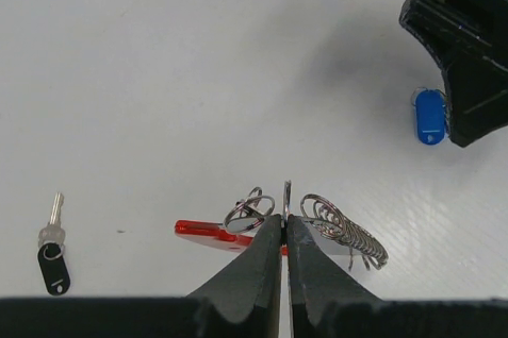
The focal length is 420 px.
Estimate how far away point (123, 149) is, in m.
0.385
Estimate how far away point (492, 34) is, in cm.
22.6
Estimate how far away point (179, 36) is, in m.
0.409
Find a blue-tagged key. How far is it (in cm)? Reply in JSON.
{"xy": [429, 102], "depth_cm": 34.9}
